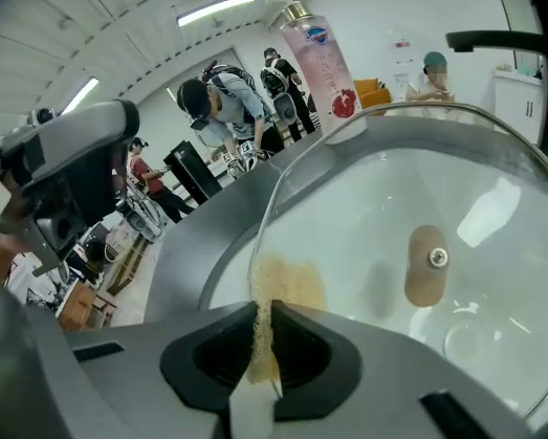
> i need the depth for the surface at [183, 124]
The depth is 308 cm.
> I want to know how far the surface at [196, 183] is from the camera.
Maybe 217 cm.
> How far away from the viewer does the surface at [240, 201] sit?
Close to 23 cm.
> Straight-line distance, the surface at [183, 124] to the surface at [148, 118]?
approx 87 cm
